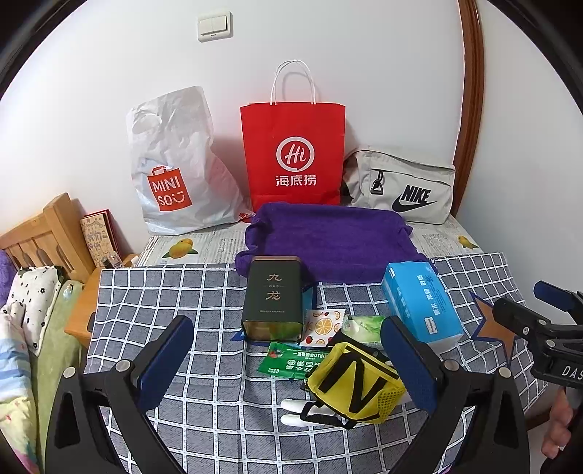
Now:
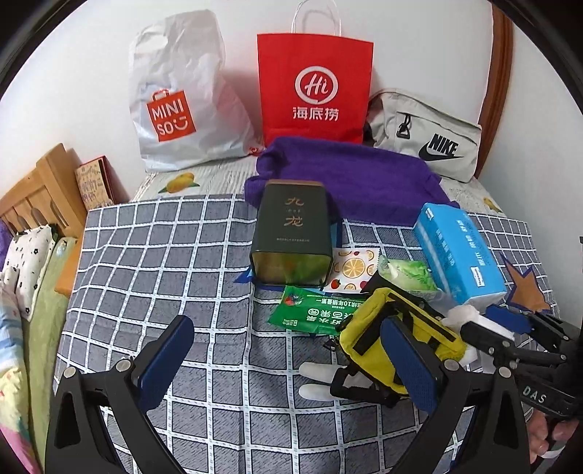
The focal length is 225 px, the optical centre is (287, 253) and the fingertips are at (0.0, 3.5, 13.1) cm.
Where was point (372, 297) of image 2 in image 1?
[332, 351]
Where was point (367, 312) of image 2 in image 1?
[327, 362]
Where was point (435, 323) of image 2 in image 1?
[383, 367]
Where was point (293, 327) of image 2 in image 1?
[276, 374]
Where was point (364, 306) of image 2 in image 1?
[326, 357]
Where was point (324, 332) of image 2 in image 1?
[299, 377]
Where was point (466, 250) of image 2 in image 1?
[423, 302]
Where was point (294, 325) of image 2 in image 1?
[276, 372]
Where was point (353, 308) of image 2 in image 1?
[321, 359]
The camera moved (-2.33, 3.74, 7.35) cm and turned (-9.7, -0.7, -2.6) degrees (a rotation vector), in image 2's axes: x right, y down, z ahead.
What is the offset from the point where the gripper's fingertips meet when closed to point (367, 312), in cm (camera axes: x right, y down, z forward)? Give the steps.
In image 1: (327, 362)
Lens distortion: small
Corrected for the turn = (327, 362) rotated by (9.7, 0.7, 2.6) degrees = (323, 320)
Disparity in x = 323 − 367 = -44 px
Pixels from centre = 323 − 287 = 36 px
Depth = (focal length × move right − pixels from centre × move ahead) ÷ disparity = (225 × (-2.33) − 36 × 7.35) ÷ (-44) = (-524.25 − 264.6) ÷ (-44) = -788.85 ÷ (-44) = 17.9 cm
Right of the camera ≈ 6.8 cm
Down from the camera ≈ 5.1 cm
Offset = (right, down, depth) − fingertips = (6.8, 5.1, 17.9) − (0.0, 3.5, 13.1) = (6.8, 1.6, 4.8) cm
Between the fingers? no
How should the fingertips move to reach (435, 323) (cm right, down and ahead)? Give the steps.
In image 1: (383, 367)
Lens distortion: too large to triangulate
Depth by eye ≈ 15.2 cm
Right of the camera ≈ 12.4 cm
Down from the camera ≈ 5.9 cm
Offset = (right, down, depth) − fingertips = (12.4, 5.9, 15.2) − (0.0, 3.5, 13.1) = (12.4, 2.4, 2.1) cm
Between the fingers? no
